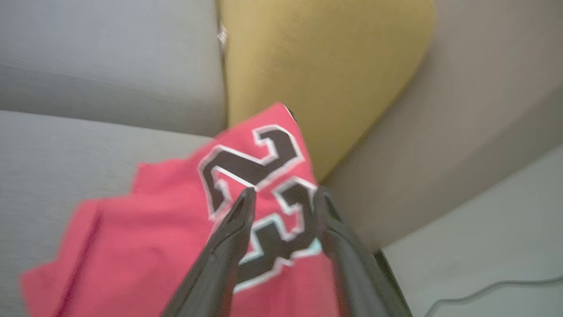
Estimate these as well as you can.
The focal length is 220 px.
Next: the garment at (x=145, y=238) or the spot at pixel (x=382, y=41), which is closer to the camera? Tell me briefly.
Looks like the garment at (x=145, y=238).

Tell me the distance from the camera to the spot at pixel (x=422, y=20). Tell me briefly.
Around 35.5 cm.

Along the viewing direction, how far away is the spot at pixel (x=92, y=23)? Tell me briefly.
Close to 42.3 cm.

